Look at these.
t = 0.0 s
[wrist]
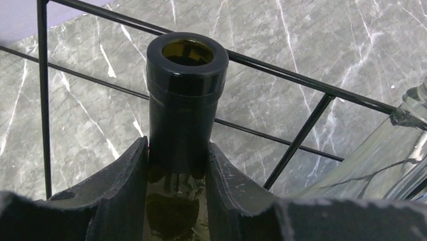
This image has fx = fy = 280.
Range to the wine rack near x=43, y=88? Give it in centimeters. Roughly 17.7 centimetres.
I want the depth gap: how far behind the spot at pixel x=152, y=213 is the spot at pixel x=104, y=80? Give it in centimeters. The spot at pixel x=104, y=80 sits 19.9 centimetres further back.
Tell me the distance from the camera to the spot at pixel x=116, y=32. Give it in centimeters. 35.1 centimetres.
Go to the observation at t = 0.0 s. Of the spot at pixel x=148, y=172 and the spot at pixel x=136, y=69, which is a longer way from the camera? It would be the spot at pixel x=136, y=69.
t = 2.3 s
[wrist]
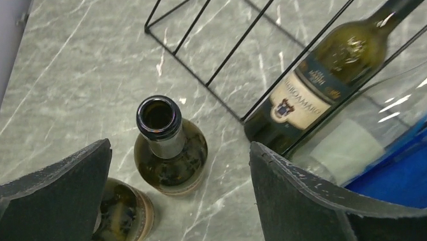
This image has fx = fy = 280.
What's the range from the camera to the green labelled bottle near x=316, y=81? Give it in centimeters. The green labelled bottle near x=316, y=81 sits about 35.3 centimetres away.
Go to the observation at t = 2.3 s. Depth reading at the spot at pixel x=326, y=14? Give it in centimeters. 56.6 centimetres, roughly.
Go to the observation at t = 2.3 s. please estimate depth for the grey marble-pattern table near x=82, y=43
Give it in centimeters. Depth: 50.7 centimetres.
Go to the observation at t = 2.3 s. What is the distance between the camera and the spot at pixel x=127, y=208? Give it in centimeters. 23.9 centimetres from the camera.
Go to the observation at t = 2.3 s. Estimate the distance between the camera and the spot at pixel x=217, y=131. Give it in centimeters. 47.2 centimetres from the camera.
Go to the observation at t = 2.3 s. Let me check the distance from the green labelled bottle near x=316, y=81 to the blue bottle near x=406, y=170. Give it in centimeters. They're about 14.5 centimetres apart.
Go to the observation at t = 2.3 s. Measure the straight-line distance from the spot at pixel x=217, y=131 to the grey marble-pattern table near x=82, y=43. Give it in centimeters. It's about 31.2 centimetres.
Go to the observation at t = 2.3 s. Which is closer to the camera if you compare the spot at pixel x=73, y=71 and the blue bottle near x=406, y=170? The blue bottle near x=406, y=170 is closer.
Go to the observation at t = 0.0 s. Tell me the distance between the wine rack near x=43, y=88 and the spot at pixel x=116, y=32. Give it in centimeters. Somewhere around 19.8 centimetres.
